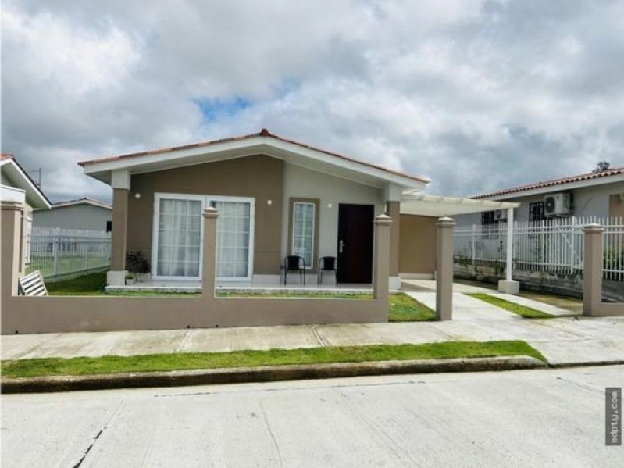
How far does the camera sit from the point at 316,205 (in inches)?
483

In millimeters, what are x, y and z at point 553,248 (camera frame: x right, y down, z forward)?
(6331, 368, 12409)

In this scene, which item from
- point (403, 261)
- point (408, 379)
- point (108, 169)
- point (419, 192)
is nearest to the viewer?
point (408, 379)

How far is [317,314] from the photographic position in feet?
27.2

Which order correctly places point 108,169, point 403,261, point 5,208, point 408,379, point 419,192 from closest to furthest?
point 408,379
point 5,208
point 108,169
point 419,192
point 403,261

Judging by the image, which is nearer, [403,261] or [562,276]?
[562,276]

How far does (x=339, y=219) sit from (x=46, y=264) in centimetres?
743

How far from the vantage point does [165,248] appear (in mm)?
11706

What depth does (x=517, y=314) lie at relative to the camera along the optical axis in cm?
948

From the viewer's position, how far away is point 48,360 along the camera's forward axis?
5952 millimetres

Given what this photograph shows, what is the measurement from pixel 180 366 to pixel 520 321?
6.27 metres

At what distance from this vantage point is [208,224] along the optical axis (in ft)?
26.8

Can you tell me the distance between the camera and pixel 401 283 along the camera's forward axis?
14138mm

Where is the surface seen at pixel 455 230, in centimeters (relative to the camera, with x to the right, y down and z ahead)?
(564, -12, 1857)

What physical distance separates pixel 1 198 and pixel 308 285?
9.40 m

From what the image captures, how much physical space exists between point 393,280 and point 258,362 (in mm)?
6334

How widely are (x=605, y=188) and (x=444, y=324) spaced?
358 inches

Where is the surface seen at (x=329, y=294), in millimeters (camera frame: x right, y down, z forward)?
(389, 1361, 10718)

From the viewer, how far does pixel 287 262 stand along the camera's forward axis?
39.3 ft

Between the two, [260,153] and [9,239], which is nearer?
[9,239]

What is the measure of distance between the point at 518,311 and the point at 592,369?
3628mm

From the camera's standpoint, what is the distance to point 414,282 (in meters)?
14.7

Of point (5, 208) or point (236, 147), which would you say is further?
point (236, 147)
